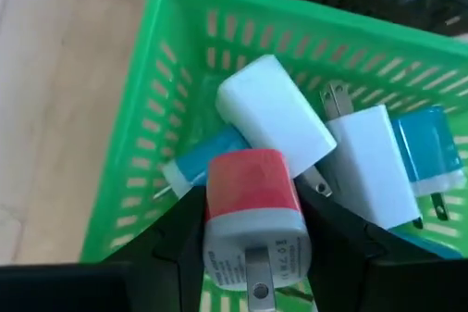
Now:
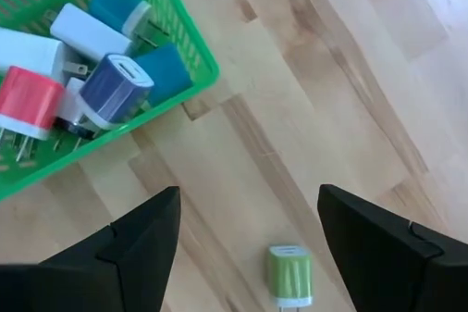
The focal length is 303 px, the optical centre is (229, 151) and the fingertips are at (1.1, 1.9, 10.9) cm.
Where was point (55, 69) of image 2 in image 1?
[300, 175]
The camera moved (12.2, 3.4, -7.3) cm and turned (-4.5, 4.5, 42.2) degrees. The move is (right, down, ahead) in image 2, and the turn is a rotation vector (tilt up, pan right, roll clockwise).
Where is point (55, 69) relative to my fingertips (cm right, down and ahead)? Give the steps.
Same point in image 1: (300, 175)
Lens distortion: small
Corrected for the turn = (300, 175) rotated by (4.5, -4.5, -42.2) degrees = (267, 108)
Disparity in x = 267 - 55 = 212 px
Pixels from centre = 267 - 229 = 38 px
Depth = (focal length * move right - pixels from centre * move ahead) / disparity = (303 * 12.2 - 38 * (-7.3)) / 212 = (3696.6 - (-277.4)) / 212 = 3974 / 212 = 18.7 cm
Right of the camera = (x - centre x) * depth / focal length = (55 - 229) * 18.7 / 303 = -10.7 cm
Down from the camera = (y - centre y) * depth / focal length = (69 - 151) * 18.7 / 303 = -5.1 cm
From the fingertips = (right, down, depth) - fingertips = (-10.7, -5.1, 18.7) - (1.1, 1.9, 10.9) = (-11.8, -7.0, 7.8) cm
Between the fingers? no
